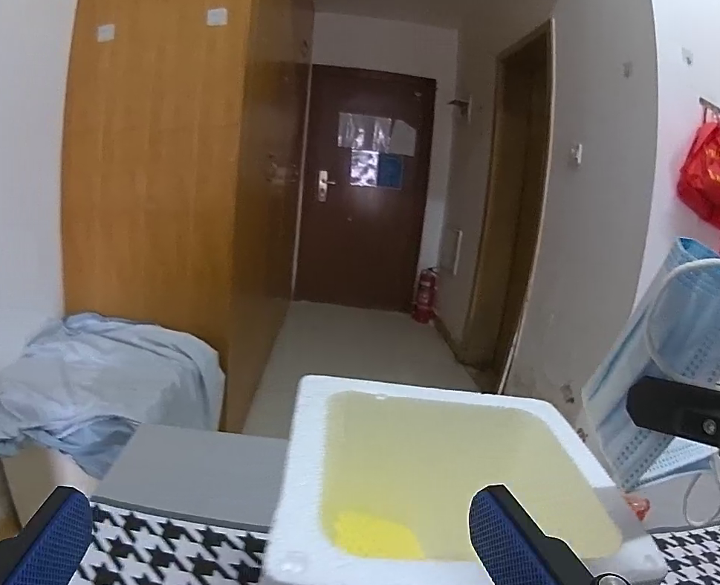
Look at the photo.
Out of point (x=92, y=262) and the crumpled blue cloth at pixel (x=98, y=389), closest to the camera is the crumpled blue cloth at pixel (x=98, y=389).
Comparing how far point (x=137, y=406) and point (x=493, y=174) are from the camera, the farther is point (x=493, y=174).
The distance separating the crumpled blue cloth at pixel (x=98, y=389) and point (x=493, y=174) is roughly two hundred forty-seven centimetres.
The depth of point (x=180, y=583) is twenty-seven centimetres.
The camera sees point (x=501, y=251) at a depth of two hundred eighty centimetres.
The z-distance from the camera to point (x=558, y=257) is one hundred eighty-seven centimetres.
